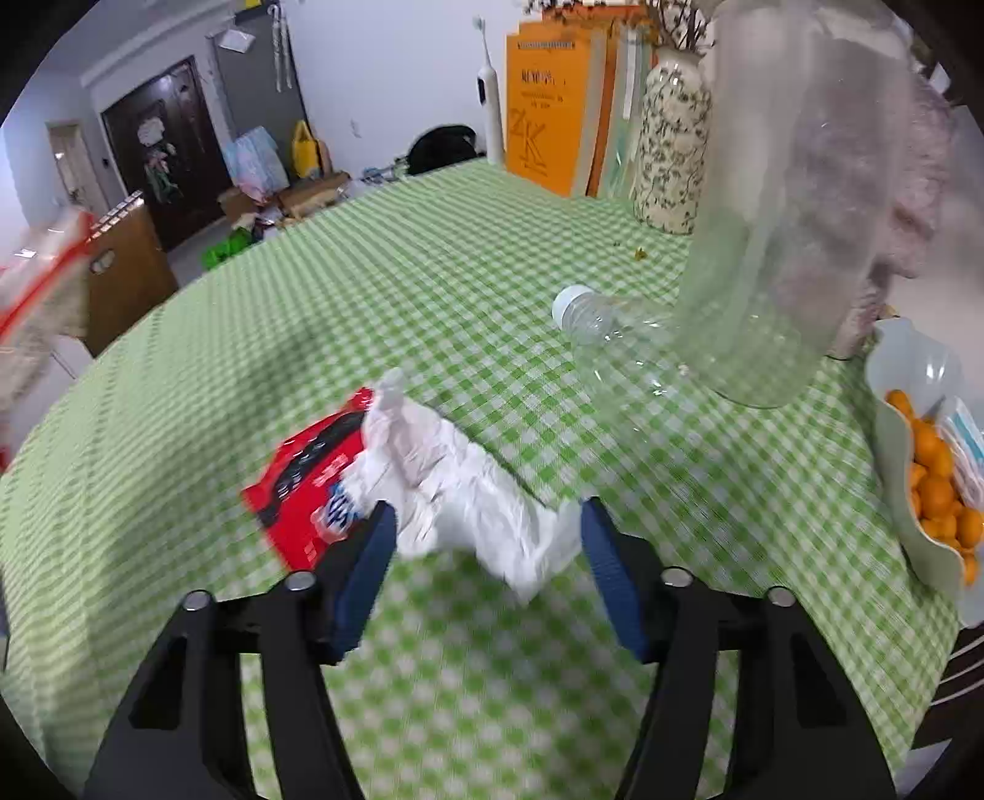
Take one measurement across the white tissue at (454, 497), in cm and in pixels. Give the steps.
Physical span ≈ 5.6 cm
Opposite edges: (411, 557), (488, 453)
Apparent span = √((488 − 411)² + (557 − 453)²) = 129 px
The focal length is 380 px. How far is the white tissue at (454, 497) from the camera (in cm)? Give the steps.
Depth = focal length × physical span / apparent span = 380 × 5.6 / 129 = 16.5 cm
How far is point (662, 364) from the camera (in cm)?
20.9
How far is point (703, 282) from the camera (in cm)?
17.4
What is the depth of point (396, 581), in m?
0.15
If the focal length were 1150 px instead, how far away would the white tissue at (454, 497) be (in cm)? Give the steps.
Depth = focal length × physical span / apparent span = 1150 × 5.6 / 129 = 49.9 cm
